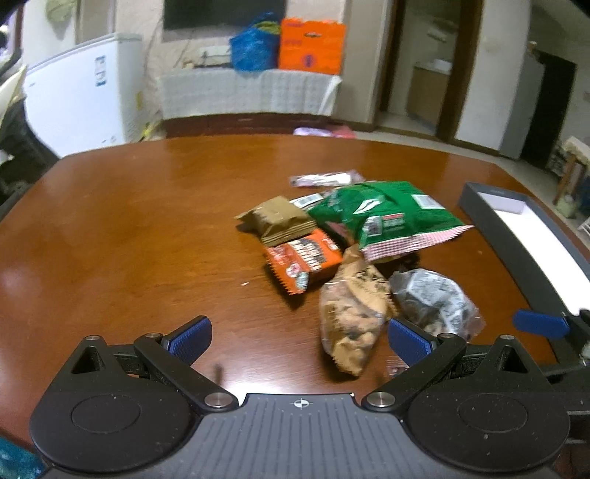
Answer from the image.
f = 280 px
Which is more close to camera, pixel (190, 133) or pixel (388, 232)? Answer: Pixel (388, 232)
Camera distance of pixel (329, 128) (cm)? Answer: 201.2 cm
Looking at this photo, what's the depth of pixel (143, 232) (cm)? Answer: 26.6 cm
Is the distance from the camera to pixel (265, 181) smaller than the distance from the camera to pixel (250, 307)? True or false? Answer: False
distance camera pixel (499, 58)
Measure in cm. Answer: 180.1 cm
